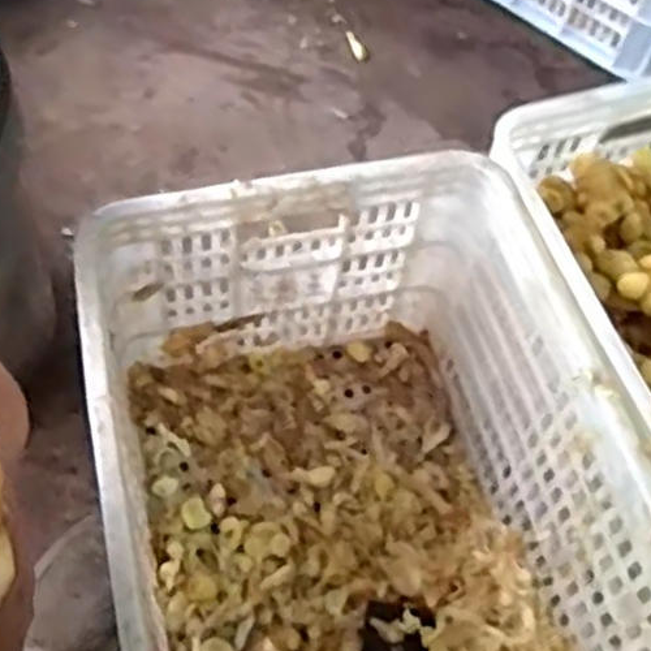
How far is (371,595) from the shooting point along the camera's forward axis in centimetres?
83.9

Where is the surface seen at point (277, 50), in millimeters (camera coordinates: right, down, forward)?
(-65, -372, 1216)

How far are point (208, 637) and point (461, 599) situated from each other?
22.2 cm

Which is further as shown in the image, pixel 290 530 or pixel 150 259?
pixel 290 530

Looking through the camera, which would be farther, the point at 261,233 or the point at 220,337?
the point at 220,337

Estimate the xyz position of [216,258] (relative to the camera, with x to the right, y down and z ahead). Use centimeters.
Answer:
(-9.5, -5.9, 79.7)

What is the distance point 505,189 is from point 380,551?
1.146 feet

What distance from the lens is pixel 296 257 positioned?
2.724 feet

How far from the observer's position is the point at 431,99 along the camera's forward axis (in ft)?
3.98

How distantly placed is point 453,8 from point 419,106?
0.18 metres

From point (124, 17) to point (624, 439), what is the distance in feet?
2.89

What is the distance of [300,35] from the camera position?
48.26 inches

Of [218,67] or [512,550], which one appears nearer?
[512,550]

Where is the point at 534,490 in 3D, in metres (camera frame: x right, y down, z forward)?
(0.176, 0.138, 0.810)

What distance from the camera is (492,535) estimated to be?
2.867 feet

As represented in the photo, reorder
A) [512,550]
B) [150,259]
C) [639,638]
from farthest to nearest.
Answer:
[512,550] → [150,259] → [639,638]

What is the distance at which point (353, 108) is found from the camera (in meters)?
1.19

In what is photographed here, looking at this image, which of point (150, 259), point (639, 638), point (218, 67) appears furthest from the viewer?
point (218, 67)

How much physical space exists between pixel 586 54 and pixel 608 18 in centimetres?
5.6

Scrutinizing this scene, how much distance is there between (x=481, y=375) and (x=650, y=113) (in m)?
0.29

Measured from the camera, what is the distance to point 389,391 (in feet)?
3.14

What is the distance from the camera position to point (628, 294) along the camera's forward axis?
790 mm

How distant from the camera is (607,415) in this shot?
66.9cm
